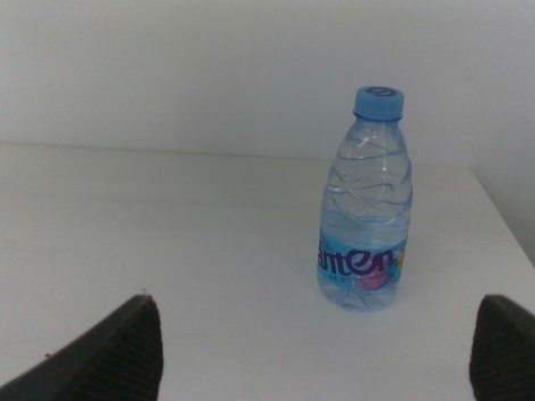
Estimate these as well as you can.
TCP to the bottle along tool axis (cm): 23.0
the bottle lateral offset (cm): right by 4.5
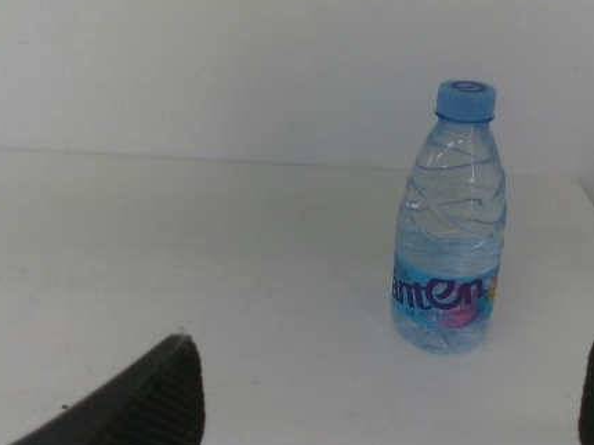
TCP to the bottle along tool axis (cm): 23.2
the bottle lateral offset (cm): right by 4.5
